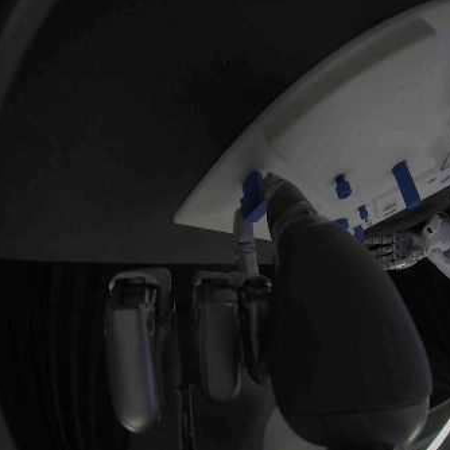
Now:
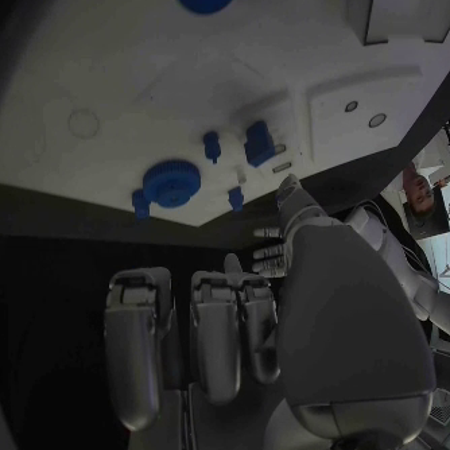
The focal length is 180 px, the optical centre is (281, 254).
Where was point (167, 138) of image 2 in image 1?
[344, 211]
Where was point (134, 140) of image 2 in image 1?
[329, 214]
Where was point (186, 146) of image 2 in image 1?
[349, 212]
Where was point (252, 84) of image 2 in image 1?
[389, 186]
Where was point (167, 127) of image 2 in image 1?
[347, 207]
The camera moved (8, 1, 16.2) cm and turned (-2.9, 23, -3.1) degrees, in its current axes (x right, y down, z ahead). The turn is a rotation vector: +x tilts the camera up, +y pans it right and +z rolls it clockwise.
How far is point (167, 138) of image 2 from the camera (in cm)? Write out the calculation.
Same point in image 1: (344, 211)
Lens distortion: too large to triangulate
Depth by eye ≈ 11.6 cm
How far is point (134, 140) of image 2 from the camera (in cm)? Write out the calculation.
Same point in image 1: (329, 214)
Lens distortion: too large to triangulate
Depth by eye ≈ 10.0 cm
